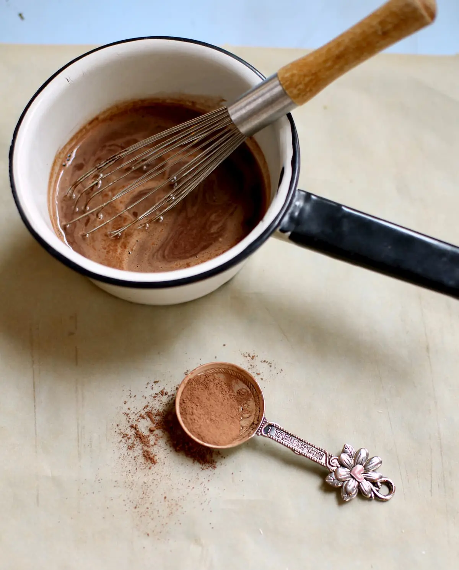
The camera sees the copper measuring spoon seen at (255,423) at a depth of 16.0 in.
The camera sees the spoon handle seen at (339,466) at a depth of 16.0 in.
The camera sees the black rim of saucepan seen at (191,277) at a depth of 13.9 in.
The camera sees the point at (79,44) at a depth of 18.7 in.
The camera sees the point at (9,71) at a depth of 18.1 in.
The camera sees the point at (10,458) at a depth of 15.8 in.
